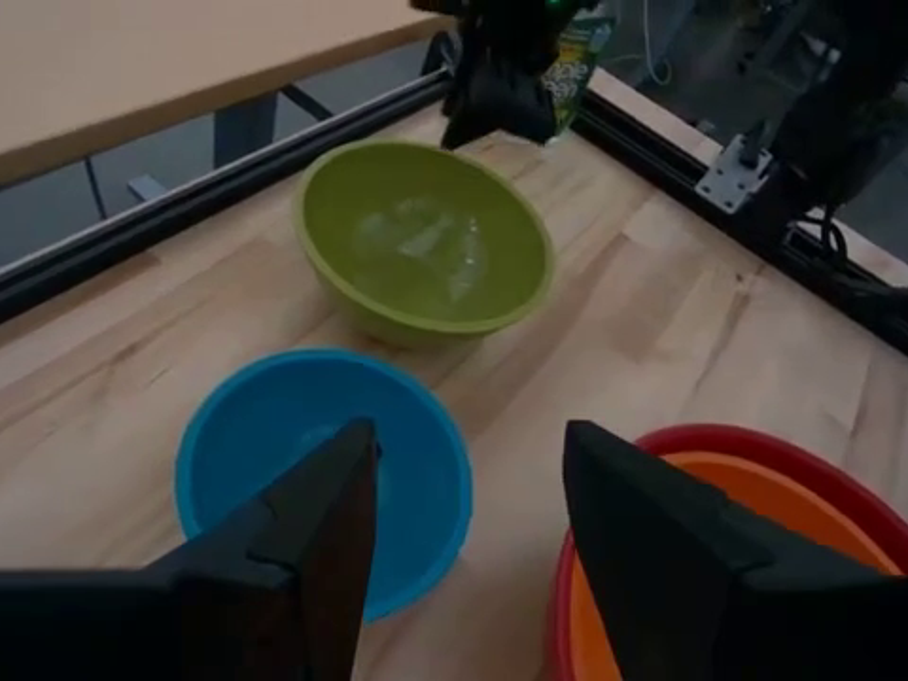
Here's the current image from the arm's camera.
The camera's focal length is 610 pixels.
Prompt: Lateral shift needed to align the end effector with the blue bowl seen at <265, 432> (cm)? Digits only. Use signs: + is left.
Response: +10.7

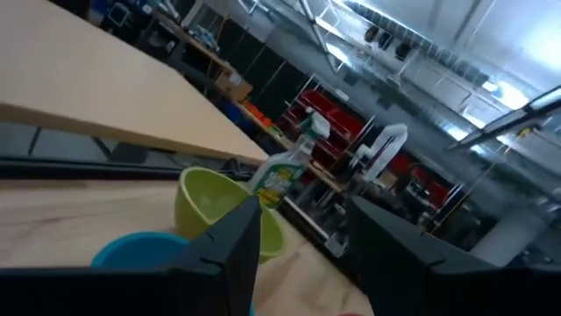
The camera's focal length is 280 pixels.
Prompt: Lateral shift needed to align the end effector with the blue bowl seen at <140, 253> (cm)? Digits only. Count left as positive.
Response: +14.6

